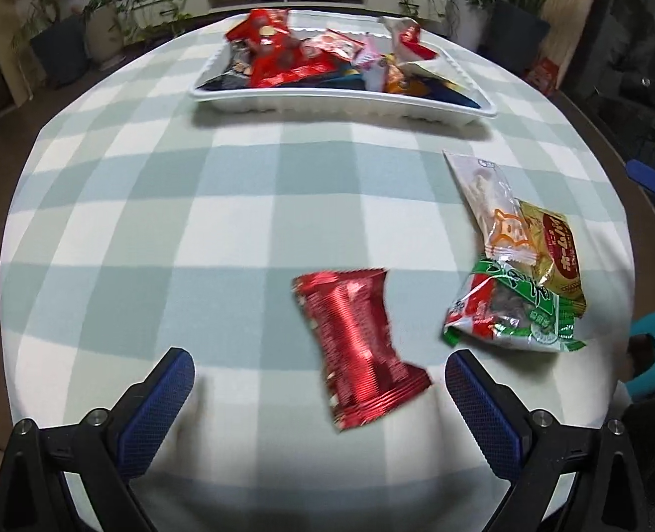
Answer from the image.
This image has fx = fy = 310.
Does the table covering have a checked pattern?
Yes, the table covering has a checked pattern.

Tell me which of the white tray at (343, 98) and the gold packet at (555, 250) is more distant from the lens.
white tray

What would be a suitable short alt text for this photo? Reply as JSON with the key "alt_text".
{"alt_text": "A robot gripper above a round table with a checked cloth, wrapped snacks and a white tray of packets"}

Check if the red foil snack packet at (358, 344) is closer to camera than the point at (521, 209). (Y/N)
Y

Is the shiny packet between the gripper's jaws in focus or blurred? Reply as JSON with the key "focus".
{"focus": "in focus"}

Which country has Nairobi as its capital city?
Nairobi is the capital city of Kenya.

